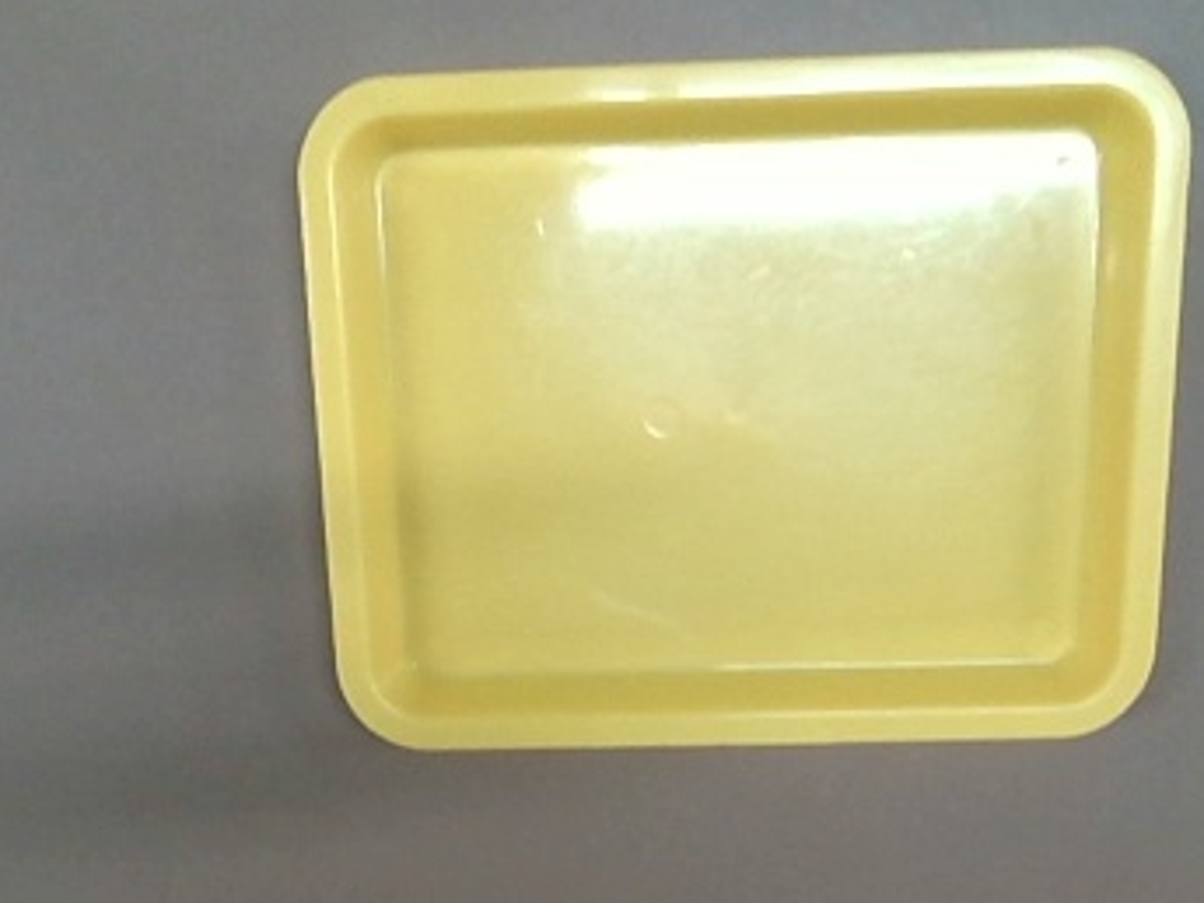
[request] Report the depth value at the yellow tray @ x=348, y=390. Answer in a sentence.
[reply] Its depth is about 0.538 m.
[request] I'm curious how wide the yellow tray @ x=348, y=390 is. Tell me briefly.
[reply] 0.333 m
